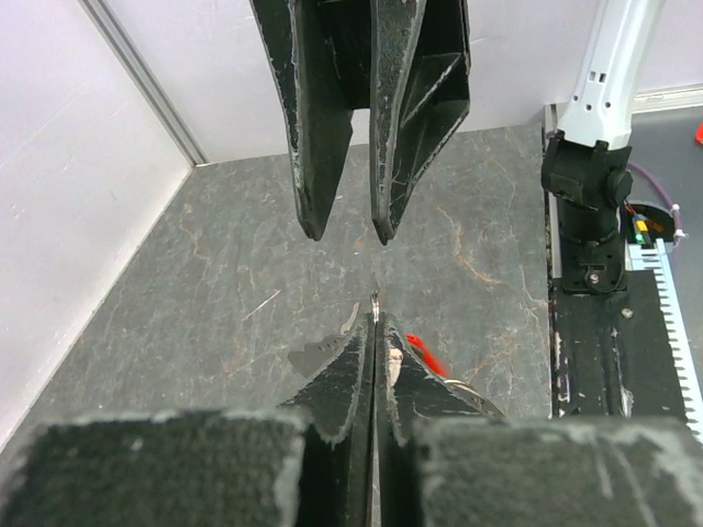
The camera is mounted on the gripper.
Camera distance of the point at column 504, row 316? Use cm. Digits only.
55.0

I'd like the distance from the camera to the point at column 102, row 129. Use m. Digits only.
0.865

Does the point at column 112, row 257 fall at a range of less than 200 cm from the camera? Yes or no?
yes

